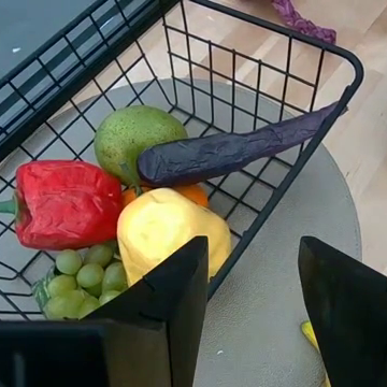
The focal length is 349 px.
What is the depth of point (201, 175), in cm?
27.7
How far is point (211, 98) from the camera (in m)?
0.381
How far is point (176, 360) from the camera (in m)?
0.065
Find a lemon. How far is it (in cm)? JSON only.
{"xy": [168, 228], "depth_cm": 20.3}
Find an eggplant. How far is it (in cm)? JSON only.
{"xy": [237, 149], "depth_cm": 27.7}
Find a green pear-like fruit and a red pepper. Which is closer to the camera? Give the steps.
Green pear-like fruit: pixel (135, 135), depth ~ 28.9 cm
Red pepper: pixel (66, 202), depth ~ 25.3 cm
Compare the depths: 25.3 < 28.9
Answer: red pepper
